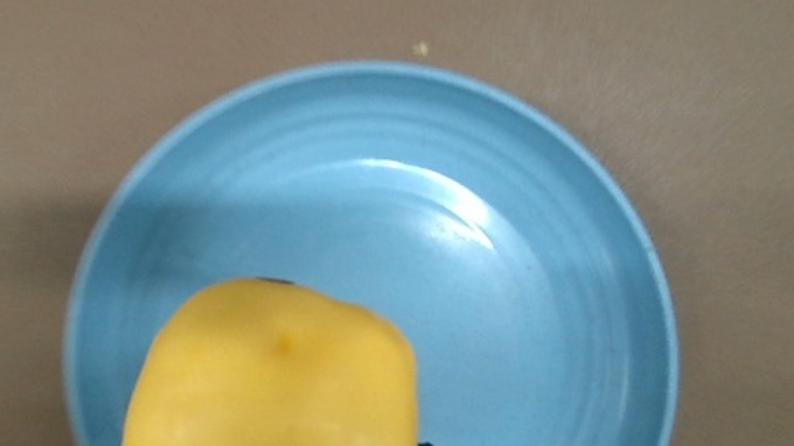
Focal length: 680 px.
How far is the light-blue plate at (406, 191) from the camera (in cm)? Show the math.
Real span ≈ 18.9 cm
Edges: (81, 264), (673, 332)
Apparent span = sqrt((673 - 81)^2 + (332 - 264)^2) = 596 px
Depth = focal length * real span / apparent span = 680 * 18.9 / 596 = 21.6 cm
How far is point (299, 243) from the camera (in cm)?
23.7
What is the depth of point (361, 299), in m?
0.238
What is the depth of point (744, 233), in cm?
23.0
